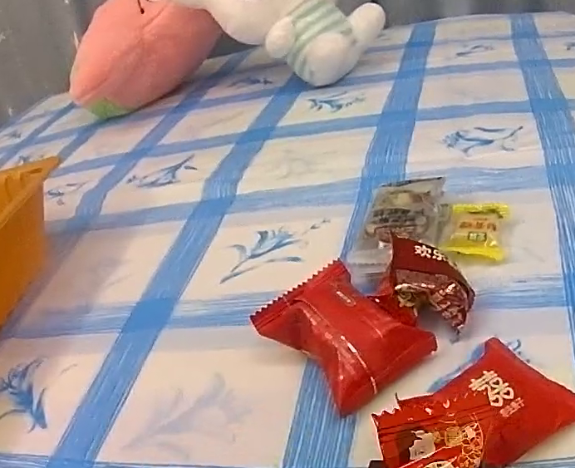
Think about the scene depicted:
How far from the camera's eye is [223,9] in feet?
1.83

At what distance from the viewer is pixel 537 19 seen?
67.6cm

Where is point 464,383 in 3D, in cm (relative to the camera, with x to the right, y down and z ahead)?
(6.0, 5.1, 20.1)

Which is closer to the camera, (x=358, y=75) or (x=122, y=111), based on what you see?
(x=358, y=75)

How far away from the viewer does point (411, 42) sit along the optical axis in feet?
2.22

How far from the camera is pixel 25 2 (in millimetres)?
902

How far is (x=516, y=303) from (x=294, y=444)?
12.0cm

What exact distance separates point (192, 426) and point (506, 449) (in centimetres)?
13.5

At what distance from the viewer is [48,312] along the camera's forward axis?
0.38 m

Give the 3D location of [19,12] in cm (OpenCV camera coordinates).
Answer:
(-45.6, -37.1, 91.5)

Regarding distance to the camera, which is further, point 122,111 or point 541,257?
point 122,111

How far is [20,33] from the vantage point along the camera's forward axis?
93.8 centimetres

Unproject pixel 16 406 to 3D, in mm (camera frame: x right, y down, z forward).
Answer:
(-151, 85, 306)

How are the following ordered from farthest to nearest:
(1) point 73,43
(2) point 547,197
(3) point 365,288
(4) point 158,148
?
(1) point 73,43 → (4) point 158,148 → (2) point 547,197 → (3) point 365,288

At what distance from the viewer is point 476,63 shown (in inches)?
22.15

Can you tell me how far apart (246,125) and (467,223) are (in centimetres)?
28.2

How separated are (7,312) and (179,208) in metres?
0.14

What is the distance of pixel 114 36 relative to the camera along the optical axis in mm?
618

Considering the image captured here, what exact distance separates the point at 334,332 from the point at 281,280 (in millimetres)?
95

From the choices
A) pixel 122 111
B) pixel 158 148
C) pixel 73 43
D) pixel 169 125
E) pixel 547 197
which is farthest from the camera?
pixel 73 43

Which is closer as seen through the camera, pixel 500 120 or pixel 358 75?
pixel 500 120

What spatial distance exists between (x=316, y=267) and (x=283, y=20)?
0.31 metres

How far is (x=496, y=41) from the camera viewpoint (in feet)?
2.04
